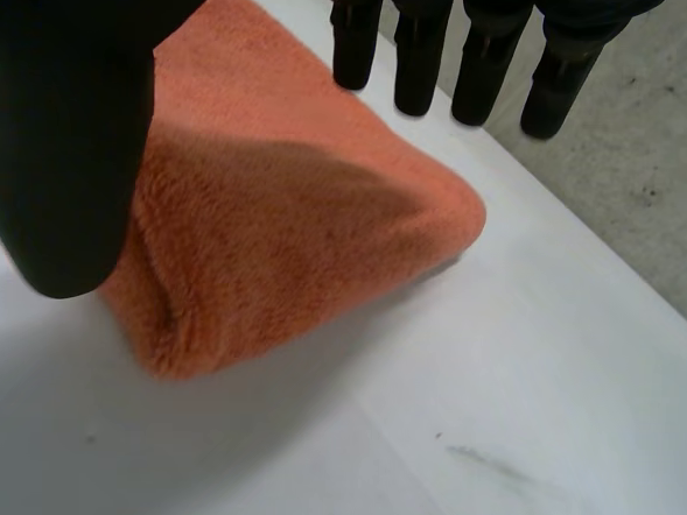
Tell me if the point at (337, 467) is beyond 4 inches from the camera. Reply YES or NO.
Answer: YES
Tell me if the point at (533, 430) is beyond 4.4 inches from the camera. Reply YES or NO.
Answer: YES
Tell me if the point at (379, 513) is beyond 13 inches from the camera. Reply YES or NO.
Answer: NO
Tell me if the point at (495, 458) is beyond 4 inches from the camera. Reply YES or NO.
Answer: YES
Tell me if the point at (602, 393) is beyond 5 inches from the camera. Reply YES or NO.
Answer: YES
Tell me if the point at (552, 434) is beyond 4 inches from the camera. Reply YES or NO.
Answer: YES
